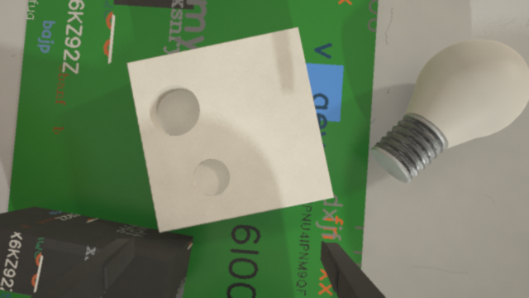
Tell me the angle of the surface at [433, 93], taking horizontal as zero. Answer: 54°.
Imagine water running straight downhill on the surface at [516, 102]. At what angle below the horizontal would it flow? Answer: 31°.
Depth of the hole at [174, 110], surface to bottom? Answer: 1.1 cm.
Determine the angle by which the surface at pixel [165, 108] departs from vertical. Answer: 90°.
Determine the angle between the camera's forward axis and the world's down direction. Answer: 2°.
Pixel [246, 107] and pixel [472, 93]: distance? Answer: 10.4 cm.
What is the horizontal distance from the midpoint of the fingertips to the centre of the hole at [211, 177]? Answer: 2.9 cm.
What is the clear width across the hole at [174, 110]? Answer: 2.7 cm.
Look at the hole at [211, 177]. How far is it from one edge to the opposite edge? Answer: 1.9 cm.
